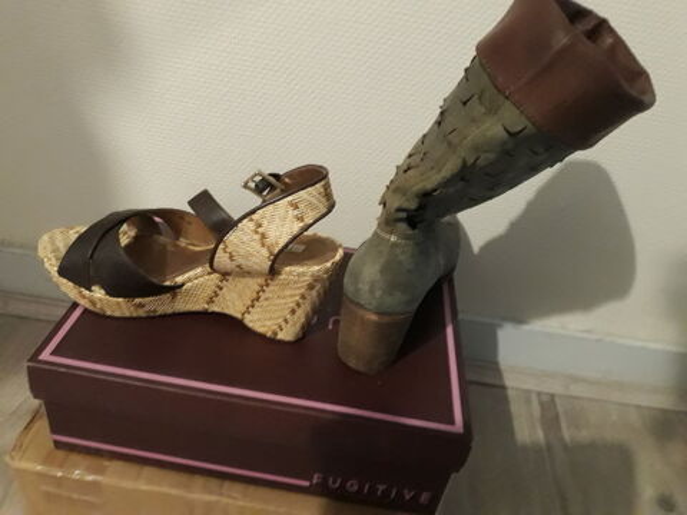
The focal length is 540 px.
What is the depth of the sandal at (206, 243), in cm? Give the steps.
Edge pixels: (37, 253), (334, 206)
Actual span ≈ 23.5 cm
Span in the image = sqrt((334 - 37)^2 + (253 - 206)^2) = 301 px
Distance = focal length * actual span / span in the image = 540 * 23.5 / 301 = 42.2 cm
